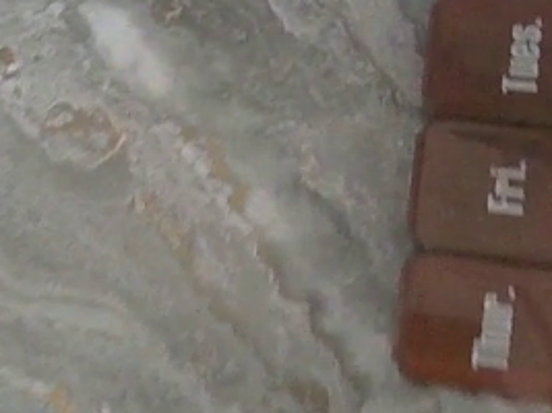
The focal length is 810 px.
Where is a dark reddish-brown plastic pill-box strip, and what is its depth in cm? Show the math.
Position in the image: (515, 333)
Edges: (491, 390), (509, 265)
Apparent span = sqrt((509 - 491)^2 + (390 - 265)^2) = 126 px
Real span ≈ 2.6 cm
Depth = focal length * real span / apparent span = 810 * 2.6 / 126 = 16.7 cm
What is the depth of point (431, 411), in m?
0.187
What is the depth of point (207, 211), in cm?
20.2
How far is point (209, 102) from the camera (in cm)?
20.5
